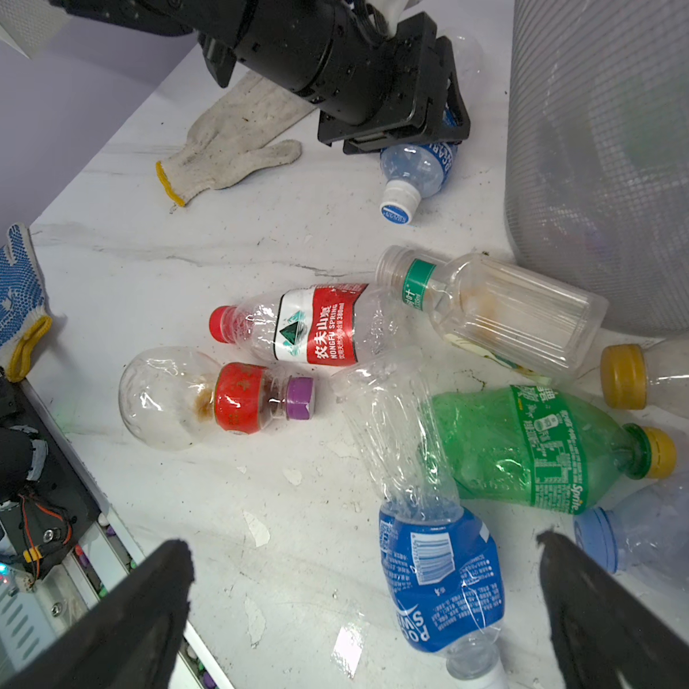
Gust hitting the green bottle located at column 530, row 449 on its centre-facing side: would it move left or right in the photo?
Right

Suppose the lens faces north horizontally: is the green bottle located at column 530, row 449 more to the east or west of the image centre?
East

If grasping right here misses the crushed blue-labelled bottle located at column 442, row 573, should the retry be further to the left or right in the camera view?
Right

